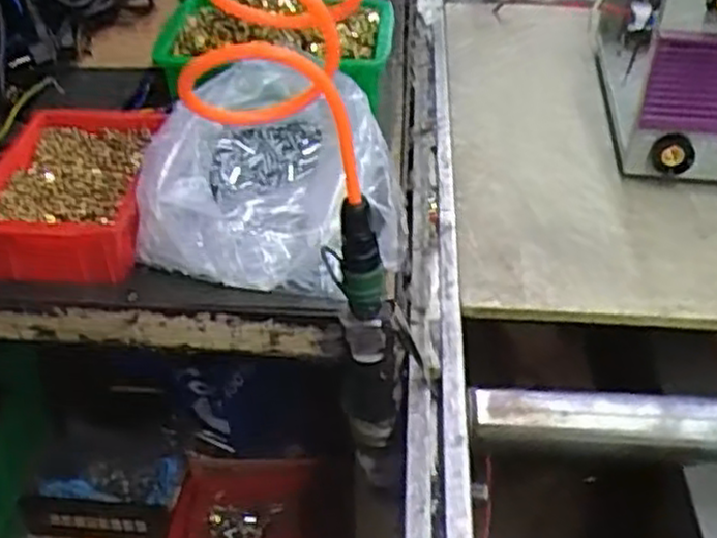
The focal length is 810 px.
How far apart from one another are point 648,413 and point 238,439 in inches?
21.13

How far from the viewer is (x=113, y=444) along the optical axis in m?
0.951

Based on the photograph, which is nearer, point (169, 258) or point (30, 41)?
point (169, 258)

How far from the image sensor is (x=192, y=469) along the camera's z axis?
92.1 centimetres

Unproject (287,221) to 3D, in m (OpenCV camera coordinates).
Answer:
(-0.058, -0.038, 0.664)

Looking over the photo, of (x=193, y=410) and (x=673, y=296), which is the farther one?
(x=193, y=410)

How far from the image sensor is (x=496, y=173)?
80.1 centimetres

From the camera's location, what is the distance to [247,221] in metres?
0.677

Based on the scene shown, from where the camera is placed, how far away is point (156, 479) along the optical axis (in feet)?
3.024

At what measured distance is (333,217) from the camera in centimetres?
64.5

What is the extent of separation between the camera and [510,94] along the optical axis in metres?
0.947

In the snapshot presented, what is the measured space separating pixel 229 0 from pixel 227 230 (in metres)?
0.197

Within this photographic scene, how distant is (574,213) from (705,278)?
128mm

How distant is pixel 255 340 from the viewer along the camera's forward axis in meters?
0.634

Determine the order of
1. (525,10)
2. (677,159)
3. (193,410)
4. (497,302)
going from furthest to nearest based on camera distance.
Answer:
(525,10), (193,410), (677,159), (497,302)

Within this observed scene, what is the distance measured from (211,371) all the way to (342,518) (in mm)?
249

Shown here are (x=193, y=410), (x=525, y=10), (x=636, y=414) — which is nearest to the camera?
(x=636, y=414)

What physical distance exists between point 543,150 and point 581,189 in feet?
0.227

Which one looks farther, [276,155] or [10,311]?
[276,155]

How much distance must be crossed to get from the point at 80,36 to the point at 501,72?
0.495 meters

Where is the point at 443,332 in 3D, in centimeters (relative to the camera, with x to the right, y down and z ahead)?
(6.6, 4.9, 63.3)

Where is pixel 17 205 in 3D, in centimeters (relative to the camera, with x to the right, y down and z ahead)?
(-28.3, -5.3, 66.8)

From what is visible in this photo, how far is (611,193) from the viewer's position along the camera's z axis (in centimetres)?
79.1
